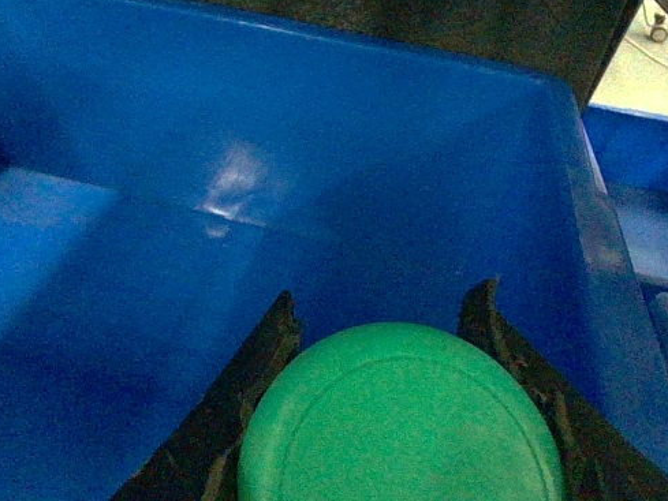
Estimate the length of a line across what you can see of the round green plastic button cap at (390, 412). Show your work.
Physical span ≈ 3.5 cm
Edge pixels: (257, 412), (537, 412)
Apparent span = 537 - 257 = 280 px
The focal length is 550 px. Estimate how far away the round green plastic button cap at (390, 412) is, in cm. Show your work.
Distance = focal length * physical span / apparent span = 550 * 3.5 / 280 = 6.9 cm
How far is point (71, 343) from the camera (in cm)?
33.9
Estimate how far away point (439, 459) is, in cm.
6.5
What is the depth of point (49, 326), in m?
0.345
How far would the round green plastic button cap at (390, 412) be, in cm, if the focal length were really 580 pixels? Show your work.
Distance = focal length * physical span / apparent span = 580 * 3.5 / 280 = 7.2 cm
